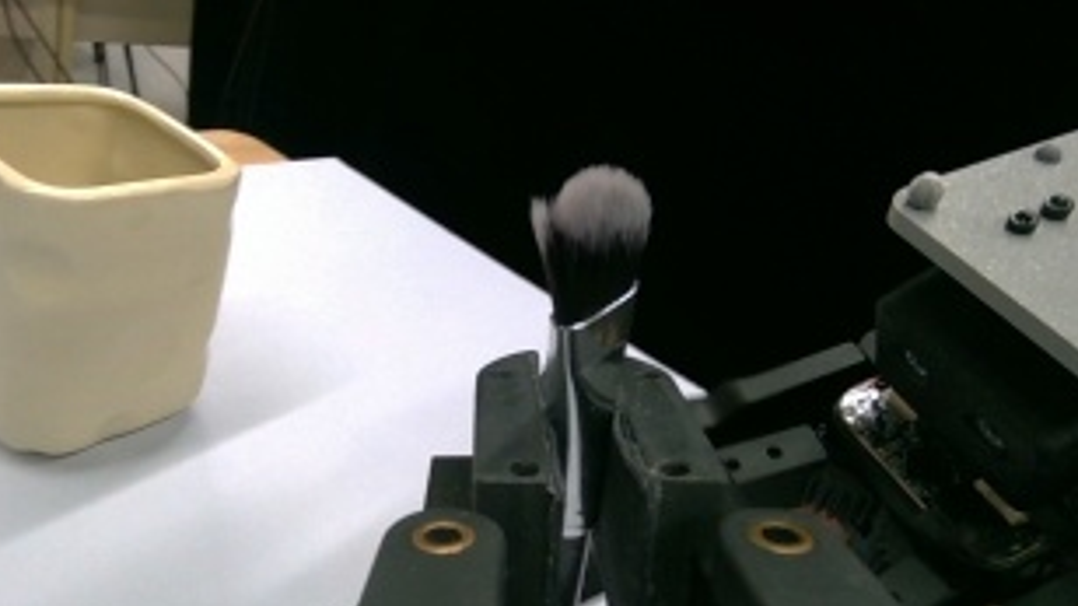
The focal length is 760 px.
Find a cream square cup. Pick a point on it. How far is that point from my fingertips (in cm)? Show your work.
Where the fingertips would meet: pixel (559, 418), depth ≈ 11.2 cm
Cream square cup: pixel (78, 362), depth ≈ 24.6 cm
Forward = object depth - fingertip depth = 24.6 - 11.2 = 13.4 cm
Right of the fingertips ≈ -14.4 cm
Down from the fingertips ≈ -1.0 cm
Distance = sqrt(forward^2 + right^2 + down^2) = sqrt(13.4^2 + (-14.4)^2 + (-1.0)^2) = 19.7 cm
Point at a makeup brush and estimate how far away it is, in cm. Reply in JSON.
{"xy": [589, 225], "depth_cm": 8.7}
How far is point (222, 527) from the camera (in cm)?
27.2
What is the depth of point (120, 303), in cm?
24.3
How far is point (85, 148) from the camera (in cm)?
28.5
